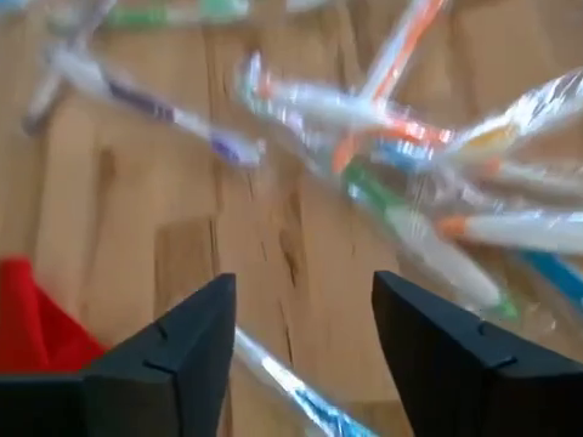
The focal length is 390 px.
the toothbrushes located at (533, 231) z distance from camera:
16.7cm
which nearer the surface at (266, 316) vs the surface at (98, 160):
the surface at (266, 316)
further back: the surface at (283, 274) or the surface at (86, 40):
the surface at (86, 40)
